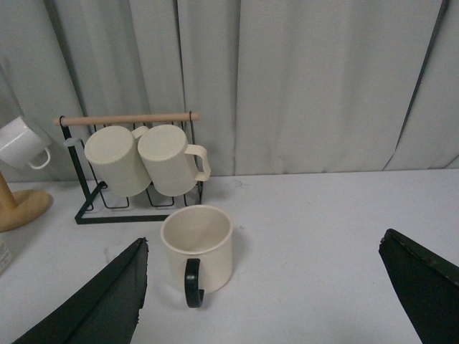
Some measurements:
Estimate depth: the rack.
46.9cm
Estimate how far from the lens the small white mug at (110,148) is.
41.8cm
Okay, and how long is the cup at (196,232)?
11.9cm
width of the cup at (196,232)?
7.9cm
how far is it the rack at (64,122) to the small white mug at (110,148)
12.1cm
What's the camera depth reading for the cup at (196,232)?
43.5cm
